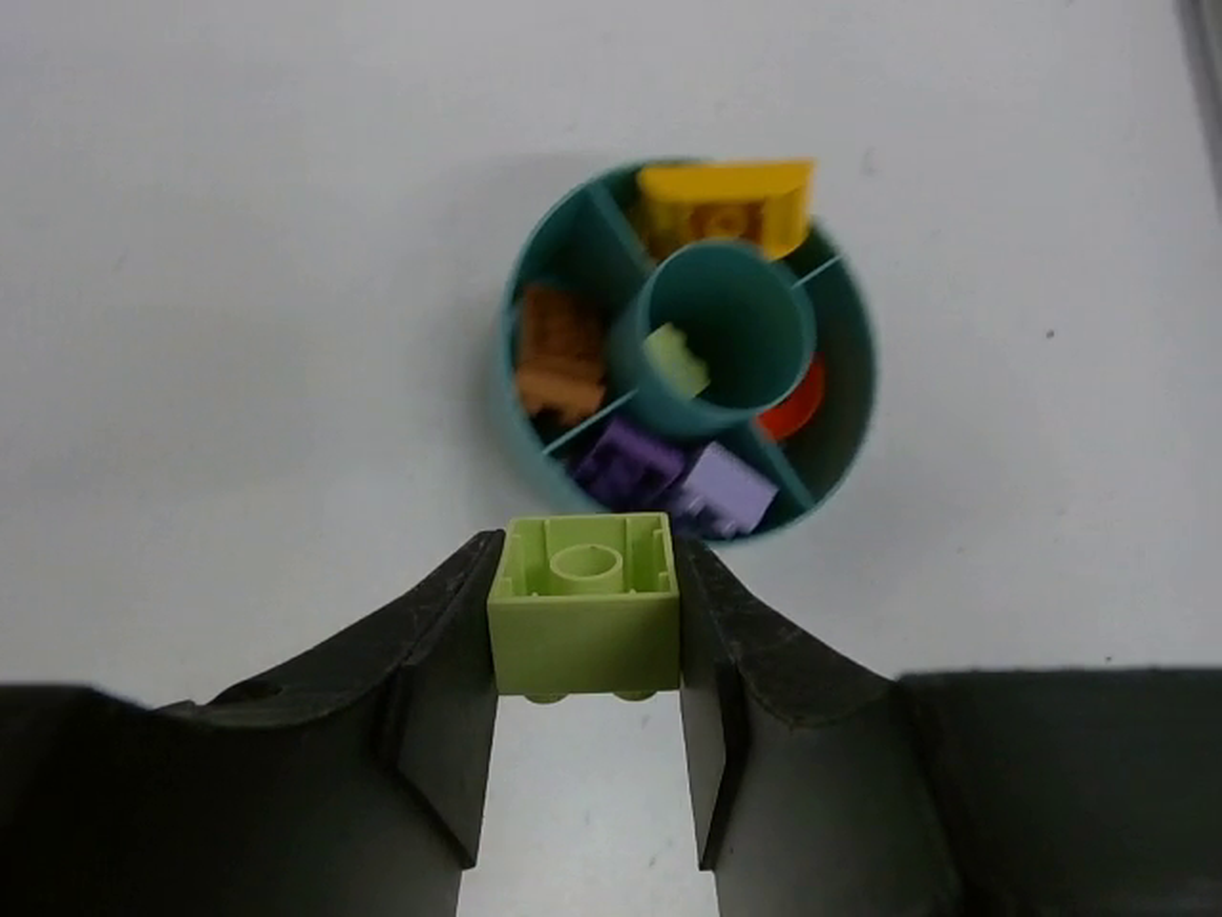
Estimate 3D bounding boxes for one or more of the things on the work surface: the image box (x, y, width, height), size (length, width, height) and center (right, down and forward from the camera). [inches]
teal divided round container: [491, 164, 385, 379]; [5.8, 5.0, 4.7]; [1.0, -1.3, 12.2] in

